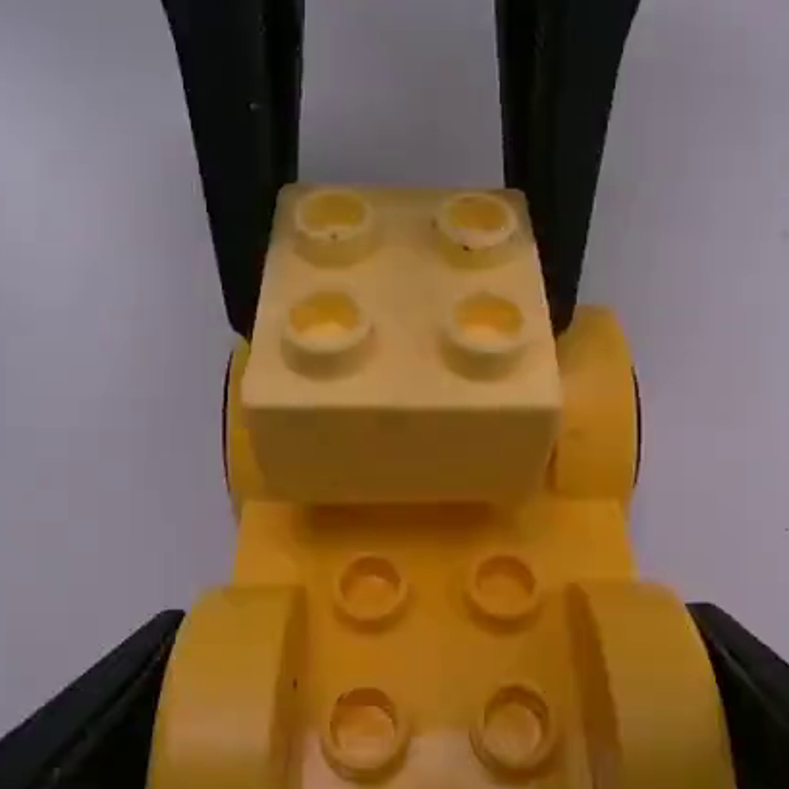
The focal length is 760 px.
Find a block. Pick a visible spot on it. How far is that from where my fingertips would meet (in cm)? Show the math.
Where the fingertips would meet: pixel (445, 652), depth ≈ 9.5 cm
Block: pixel (402, 380), depth ≈ 8.3 cm
Forward = object depth - fingertip depth = 8.3 - 9.5 = -1.2 cm
Right of the fingertips ≈ -0.5 cm
Down from the fingertips ≈ -3.4 cm
Distance = sqrt(forward^2 + right^2 + down^2) = sqrt((-1.2)^2 + (-0.5)^2 + (-3.4)^2) = 3.6 cm
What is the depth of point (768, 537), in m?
0.124
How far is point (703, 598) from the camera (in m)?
0.116
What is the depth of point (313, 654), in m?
0.089
